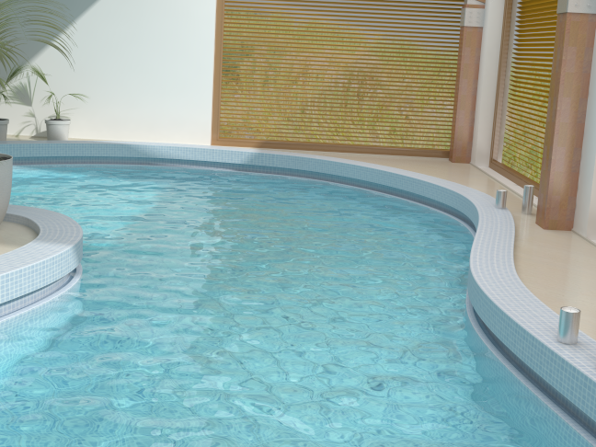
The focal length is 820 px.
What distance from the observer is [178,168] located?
12.8 meters

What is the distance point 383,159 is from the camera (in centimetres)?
1327

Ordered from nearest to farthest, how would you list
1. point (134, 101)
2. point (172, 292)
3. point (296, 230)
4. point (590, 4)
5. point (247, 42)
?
point (172, 292)
point (590, 4)
point (296, 230)
point (134, 101)
point (247, 42)

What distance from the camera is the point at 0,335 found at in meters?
5.36

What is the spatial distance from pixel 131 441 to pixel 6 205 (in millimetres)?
3577

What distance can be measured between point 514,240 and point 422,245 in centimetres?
105

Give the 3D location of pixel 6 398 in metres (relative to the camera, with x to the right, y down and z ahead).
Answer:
(-1.59, 0.95, 4.45)

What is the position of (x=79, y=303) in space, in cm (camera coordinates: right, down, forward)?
(-163, 60, 608)

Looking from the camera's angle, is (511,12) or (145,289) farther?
(511,12)

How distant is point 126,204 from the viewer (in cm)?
979

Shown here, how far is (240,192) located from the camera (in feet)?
36.2

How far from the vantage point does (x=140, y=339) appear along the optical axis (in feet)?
17.9

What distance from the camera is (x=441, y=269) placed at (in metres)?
7.70

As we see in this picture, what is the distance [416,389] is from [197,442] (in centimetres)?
146

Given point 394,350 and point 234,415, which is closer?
point 234,415

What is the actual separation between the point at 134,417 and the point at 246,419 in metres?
0.59

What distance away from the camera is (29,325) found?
5582 millimetres

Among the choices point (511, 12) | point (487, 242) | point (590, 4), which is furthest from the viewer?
point (511, 12)

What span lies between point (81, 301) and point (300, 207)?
4495 mm

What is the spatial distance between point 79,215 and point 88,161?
12.9 feet

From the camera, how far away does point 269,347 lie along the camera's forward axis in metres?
5.46

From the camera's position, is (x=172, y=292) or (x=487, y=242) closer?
(x=172, y=292)

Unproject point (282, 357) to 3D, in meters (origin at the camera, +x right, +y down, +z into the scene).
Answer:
(-0.10, 0.86, 5.30)
